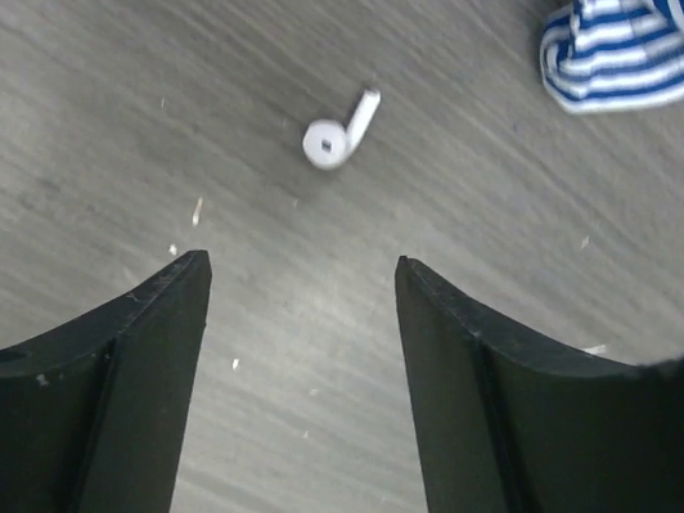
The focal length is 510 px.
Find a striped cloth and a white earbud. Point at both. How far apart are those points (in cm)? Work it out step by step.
Striped cloth: at (634, 44), depth ≈ 16.8 cm
White earbud: at (328, 143), depth ≈ 17.9 cm
Gap in the image plane ≈ 10.8 cm
Depth gap = 17.9 - 16.8 = 1.1 cm
Straight-line distance = √(gap in the image plane² + depth gap²) = √(10.8² + 1.1²) = 10.9 cm
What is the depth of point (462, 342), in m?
0.086
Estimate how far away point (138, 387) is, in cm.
8.7
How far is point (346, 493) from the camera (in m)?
0.234
